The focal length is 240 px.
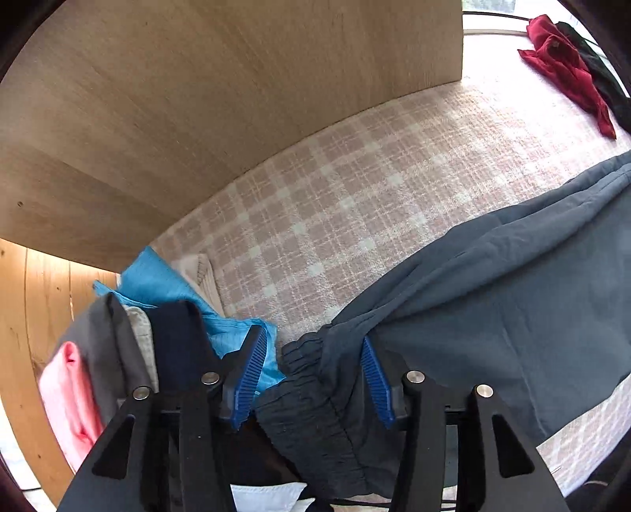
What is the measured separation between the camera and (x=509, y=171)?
156 mm

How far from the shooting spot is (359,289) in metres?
0.195

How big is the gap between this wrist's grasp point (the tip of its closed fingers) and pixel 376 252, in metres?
0.095

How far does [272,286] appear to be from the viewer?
0.725ft

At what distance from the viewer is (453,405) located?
6.2 centimetres

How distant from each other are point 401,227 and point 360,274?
0.052 m

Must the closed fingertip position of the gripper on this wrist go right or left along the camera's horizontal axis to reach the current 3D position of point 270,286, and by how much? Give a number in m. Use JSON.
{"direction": "left", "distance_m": 0.038}

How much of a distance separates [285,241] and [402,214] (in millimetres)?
107

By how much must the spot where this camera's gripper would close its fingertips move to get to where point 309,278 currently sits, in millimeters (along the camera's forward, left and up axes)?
(80, 2, 25)

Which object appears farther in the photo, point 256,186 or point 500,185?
point 256,186

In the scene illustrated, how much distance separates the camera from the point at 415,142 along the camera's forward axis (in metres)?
0.189

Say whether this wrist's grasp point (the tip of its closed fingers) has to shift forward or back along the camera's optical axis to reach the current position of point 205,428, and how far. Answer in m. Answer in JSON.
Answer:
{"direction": "back", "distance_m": 0.078}

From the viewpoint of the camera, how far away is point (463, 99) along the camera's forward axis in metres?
0.173

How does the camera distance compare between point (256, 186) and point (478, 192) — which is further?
point (256, 186)

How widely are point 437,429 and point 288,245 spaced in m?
0.191

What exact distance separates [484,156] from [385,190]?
10.8 cm

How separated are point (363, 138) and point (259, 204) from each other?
0.123 meters

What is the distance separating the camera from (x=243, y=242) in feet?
0.782

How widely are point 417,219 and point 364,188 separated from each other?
0.053 m

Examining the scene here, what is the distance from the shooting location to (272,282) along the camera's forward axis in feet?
0.727

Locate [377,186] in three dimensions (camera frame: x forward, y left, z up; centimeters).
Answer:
(19.8, -5.7, 7.1)

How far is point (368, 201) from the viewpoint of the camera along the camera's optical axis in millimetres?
200

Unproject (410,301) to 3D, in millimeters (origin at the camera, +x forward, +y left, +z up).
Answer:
(144, -62, -21)

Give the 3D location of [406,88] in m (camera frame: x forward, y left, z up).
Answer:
(0.209, -0.108, 0.207)
